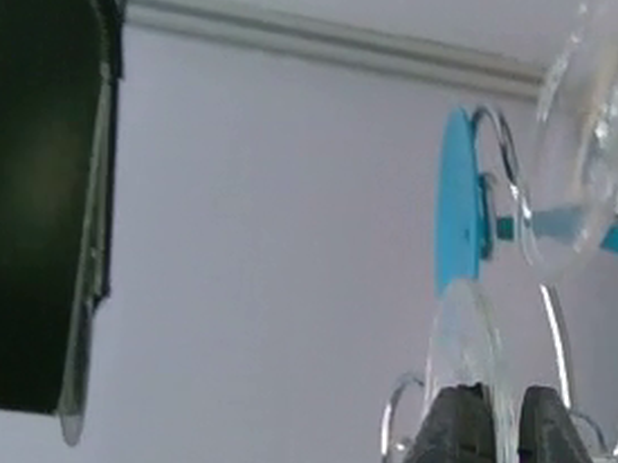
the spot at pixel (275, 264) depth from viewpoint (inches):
35.1
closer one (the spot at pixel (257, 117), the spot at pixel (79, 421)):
spot at pixel (79, 421)
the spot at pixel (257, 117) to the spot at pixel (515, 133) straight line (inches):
9.9
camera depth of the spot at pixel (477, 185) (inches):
10.8
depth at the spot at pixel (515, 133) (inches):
37.6
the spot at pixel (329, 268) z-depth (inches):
35.3
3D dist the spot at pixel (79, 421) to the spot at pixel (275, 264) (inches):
23.7
